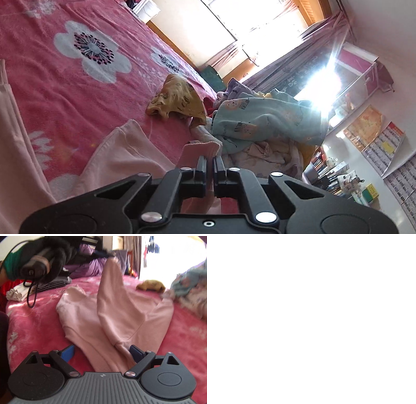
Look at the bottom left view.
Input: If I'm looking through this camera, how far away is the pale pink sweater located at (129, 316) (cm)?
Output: 21.6 centimetres
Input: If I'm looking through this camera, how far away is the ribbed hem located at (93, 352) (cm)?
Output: 14.5 centimetres
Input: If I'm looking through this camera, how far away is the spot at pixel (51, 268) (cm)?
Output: 12.1 centimetres
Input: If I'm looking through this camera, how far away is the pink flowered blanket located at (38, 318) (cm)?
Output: 23.0 centimetres
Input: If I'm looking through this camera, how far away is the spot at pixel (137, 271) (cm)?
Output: 183.8 centimetres
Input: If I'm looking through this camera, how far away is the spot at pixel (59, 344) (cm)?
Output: 16.0 centimetres
